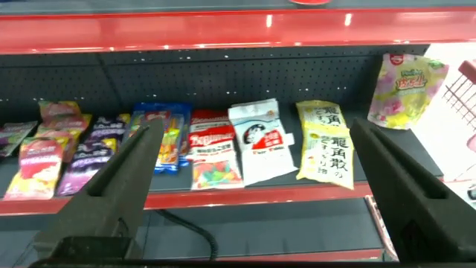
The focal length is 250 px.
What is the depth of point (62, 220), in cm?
6.8
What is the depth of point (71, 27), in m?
0.27
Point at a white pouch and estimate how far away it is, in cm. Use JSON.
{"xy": [256, 138], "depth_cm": 64.2}
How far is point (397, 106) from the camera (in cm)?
68.8
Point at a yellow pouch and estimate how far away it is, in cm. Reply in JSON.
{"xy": [327, 141], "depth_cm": 66.0}
